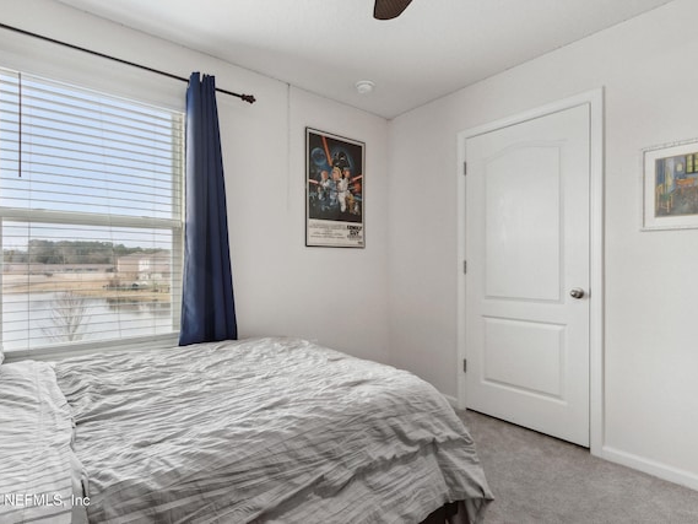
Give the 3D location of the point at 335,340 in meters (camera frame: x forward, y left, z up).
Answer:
(3.16, 0.11, -0.64)

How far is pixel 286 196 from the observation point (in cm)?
286

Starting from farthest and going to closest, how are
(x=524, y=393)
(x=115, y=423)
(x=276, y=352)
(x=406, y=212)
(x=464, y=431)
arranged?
(x=406, y=212)
(x=524, y=393)
(x=276, y=352)
(x=464, y=431)
(x=115, y=423)

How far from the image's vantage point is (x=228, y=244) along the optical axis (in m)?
2.43

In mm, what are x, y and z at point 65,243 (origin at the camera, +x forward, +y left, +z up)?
(2048, 1503, 98)

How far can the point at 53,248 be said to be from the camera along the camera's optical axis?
2.01 metres

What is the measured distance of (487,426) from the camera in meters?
2.64

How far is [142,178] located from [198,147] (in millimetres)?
376

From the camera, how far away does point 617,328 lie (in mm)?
2184

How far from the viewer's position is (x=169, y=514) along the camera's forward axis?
2.74 ft

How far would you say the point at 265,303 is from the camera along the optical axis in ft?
9.03

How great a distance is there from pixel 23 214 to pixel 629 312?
322 cm

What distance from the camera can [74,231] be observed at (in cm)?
207

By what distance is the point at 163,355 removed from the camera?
6.37 feet

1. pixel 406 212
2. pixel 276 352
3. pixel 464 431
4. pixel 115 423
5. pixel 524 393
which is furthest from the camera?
pixel 406 212

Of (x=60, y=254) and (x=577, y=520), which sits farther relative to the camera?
(x=60, y=254)

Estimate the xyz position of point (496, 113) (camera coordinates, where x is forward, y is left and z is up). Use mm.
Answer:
(2739, -1041, 1048)

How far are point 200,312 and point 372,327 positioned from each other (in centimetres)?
160

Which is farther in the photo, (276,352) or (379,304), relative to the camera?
(379,304)

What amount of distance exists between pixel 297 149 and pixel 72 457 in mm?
2433

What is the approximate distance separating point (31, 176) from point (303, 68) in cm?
172

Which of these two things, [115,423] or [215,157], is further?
[215,157]

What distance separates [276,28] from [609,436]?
9.84 feet
